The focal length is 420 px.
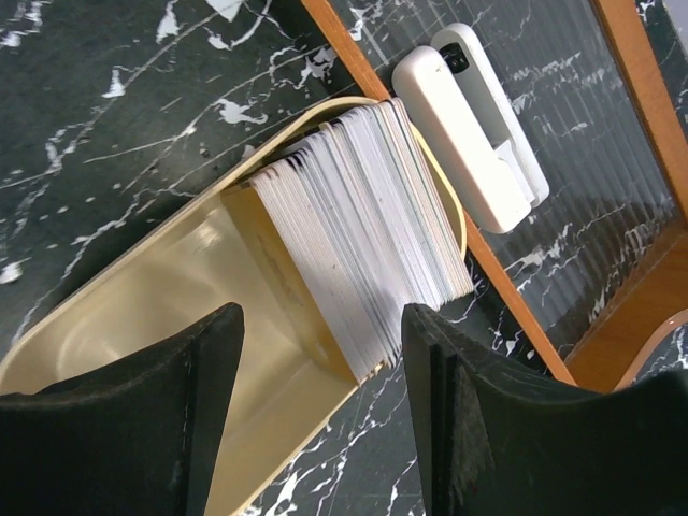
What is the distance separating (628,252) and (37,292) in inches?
14.33

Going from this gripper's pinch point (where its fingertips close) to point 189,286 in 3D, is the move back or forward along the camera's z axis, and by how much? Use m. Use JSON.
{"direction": "forward", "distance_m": 0.034}

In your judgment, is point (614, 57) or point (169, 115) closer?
point (169, 115)

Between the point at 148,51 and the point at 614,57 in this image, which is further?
the point at 614,57

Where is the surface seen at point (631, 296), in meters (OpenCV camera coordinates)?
(0.207, 0.025, 0.302)

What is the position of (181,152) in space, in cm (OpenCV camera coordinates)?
(-7.0, -4.7, 18.0)

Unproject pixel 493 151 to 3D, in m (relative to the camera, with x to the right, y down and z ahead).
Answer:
(0.076, -0.056, 0.214)

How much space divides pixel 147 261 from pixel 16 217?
0.049 m

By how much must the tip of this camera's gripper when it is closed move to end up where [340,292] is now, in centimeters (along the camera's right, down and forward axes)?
(0.6, -0.5, 0.6)

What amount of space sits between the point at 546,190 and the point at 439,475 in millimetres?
180

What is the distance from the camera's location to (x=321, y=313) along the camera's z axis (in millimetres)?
155

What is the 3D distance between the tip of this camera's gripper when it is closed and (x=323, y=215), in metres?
0.033

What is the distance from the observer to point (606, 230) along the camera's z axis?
0.983 feet

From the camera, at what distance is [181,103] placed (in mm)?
178

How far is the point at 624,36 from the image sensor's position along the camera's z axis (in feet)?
0.849

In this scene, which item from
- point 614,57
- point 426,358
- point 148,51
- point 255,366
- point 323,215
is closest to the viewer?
point 426,358

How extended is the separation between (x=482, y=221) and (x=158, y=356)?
0.187 m

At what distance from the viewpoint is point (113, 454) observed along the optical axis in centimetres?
6.0

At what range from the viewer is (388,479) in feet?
0.804

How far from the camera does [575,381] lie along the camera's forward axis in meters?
0.277

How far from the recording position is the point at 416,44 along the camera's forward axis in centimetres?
22.1

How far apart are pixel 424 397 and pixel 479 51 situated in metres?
0.168

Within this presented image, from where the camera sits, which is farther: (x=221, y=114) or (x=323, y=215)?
(x=221, y=114)

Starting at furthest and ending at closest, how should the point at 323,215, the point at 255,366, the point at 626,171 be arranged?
the point at 626,171 → the point at 255,366 → the point at 323,215

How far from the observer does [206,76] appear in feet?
0.594

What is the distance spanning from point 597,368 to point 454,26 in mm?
227

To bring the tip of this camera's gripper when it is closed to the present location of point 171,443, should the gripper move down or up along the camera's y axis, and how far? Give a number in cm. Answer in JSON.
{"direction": "down", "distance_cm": 1.8}
